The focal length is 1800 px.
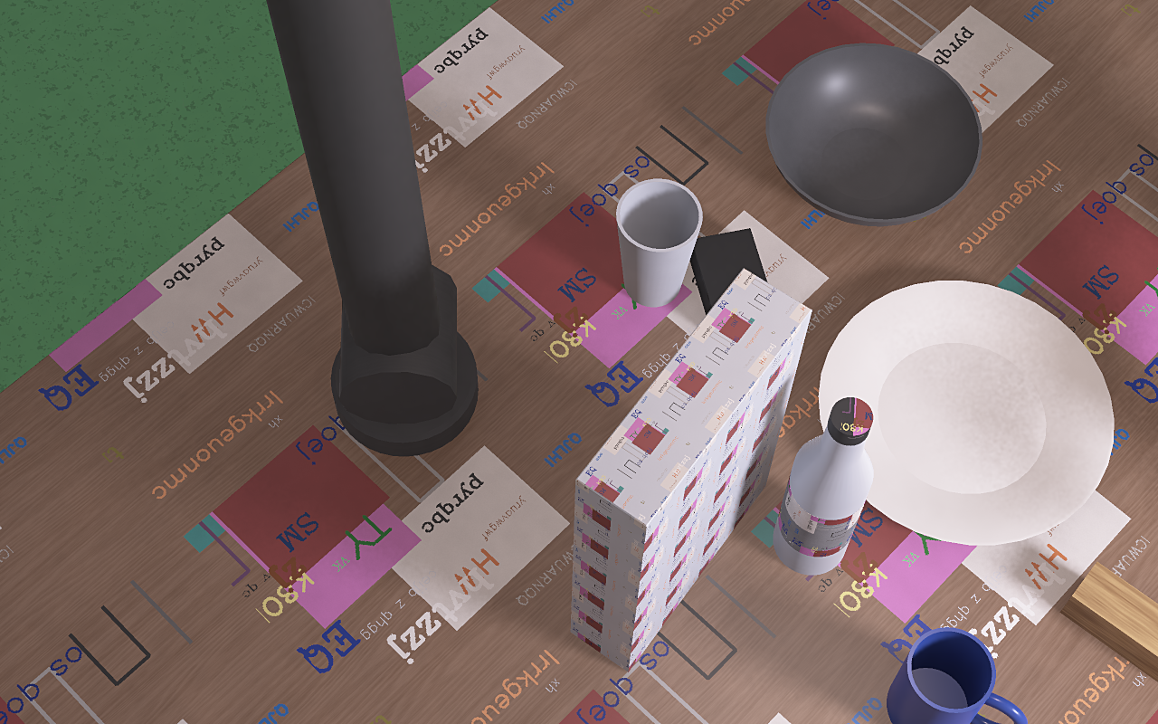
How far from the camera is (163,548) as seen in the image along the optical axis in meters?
1.45

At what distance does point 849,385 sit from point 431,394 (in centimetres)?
35.8

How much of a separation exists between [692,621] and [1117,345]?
0.45 m

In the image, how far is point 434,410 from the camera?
56.71 inches

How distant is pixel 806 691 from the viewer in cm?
140.7

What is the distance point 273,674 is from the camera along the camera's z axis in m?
1.41

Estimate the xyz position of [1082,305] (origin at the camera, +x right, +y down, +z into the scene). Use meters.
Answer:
(0.440, -0.049, 1.573)

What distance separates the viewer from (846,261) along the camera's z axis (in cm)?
159.0

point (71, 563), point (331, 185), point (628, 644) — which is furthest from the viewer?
point (71, 563)

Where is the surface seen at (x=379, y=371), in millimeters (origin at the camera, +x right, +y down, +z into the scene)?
(-153, 7, 1380)

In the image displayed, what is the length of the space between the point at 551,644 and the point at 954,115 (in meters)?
0.61

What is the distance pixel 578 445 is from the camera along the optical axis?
1502 millimetres

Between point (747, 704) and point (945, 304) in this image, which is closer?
point (747, 704)

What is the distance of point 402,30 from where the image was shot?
2.70 m

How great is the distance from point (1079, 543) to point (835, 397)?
23.0 centimetres

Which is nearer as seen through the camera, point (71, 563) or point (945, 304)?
point (71, 563)

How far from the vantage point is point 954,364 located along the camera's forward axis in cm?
153.9

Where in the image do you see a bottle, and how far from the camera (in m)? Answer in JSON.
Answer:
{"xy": [826, 491], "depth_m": 1.320}

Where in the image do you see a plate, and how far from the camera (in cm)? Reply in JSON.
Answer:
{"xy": [972, 411], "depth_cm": 151.8}
